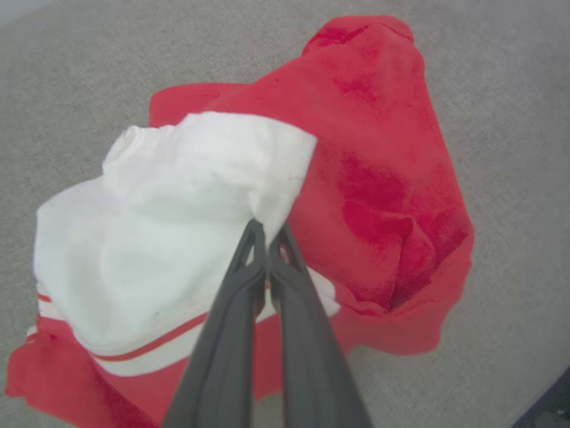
By how much does the camera's distance to the point at (170,72) exceed its distance to the point at (520,345), in centimetres? Answer: By about 4.2 cm.
By how much does the camera's distance to the point at (443,41) exceed its distance to the point at (477,196), in centimetres? Answer: By about 3.8 cm.
By how much does the camera's distance to the point at (100,59) exceed its distance to the point at (402,191), in centimetres? Answer: By about 5.3 cm.
In three-dimensional space, how far apart are the point at (402,191) and the point at (170,72), in centimetres? Answer: Roughly 18.9 cm in a straight line.
Estimate how far from the lens the point at (89,110) is. [centimetres] Answer: Depth: 20.4 cm.
